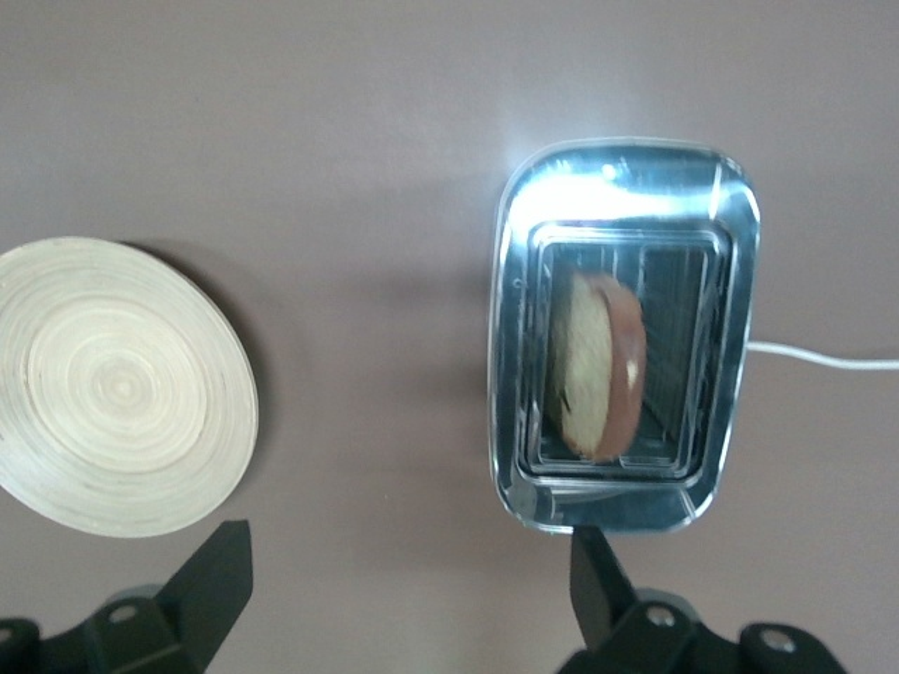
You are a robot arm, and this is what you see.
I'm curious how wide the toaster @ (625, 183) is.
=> About 159 mm.
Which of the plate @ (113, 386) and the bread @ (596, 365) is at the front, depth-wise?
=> The bread.
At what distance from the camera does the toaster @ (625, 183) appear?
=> About 306 mm.
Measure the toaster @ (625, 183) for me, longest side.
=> About 249 mm.
